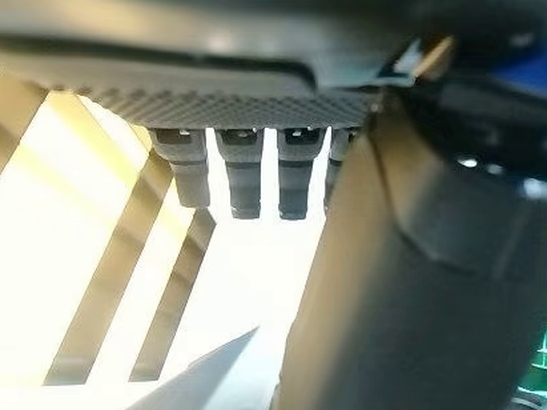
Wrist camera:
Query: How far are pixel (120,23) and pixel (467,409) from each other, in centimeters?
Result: The distance is about 6.9 centimeters.
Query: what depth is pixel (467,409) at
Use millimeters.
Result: Somewhere near 56 millimeters.
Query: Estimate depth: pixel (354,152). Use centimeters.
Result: Looks like 6.2 centimeters.
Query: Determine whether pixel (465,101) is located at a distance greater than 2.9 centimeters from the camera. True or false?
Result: true
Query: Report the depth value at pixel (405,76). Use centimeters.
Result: 5.9 centimeters, roughly.
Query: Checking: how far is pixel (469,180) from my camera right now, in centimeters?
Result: The camera is 4.7 centimeters from pixel (469,180).
